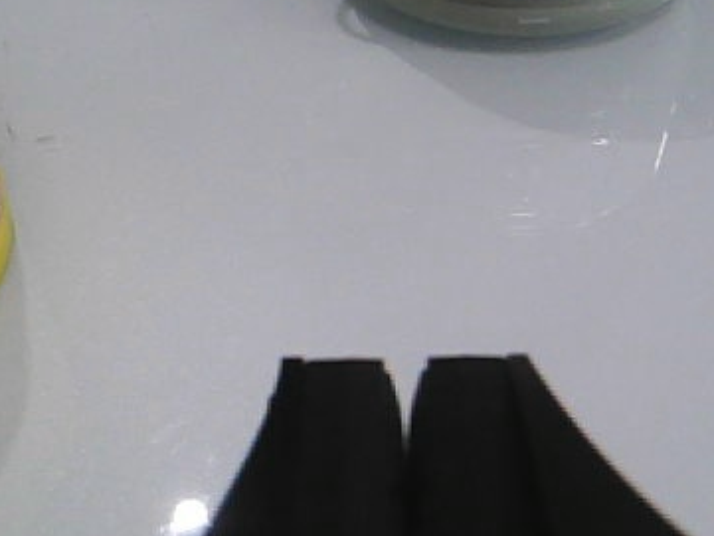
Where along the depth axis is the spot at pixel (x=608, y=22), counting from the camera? 56.1 centimeters
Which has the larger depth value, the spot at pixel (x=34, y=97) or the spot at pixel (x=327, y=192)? The spot at pixel (x=34, y=97)
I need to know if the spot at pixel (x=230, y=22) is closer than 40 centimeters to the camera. Nope
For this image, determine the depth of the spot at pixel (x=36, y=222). 48.4 centimeters
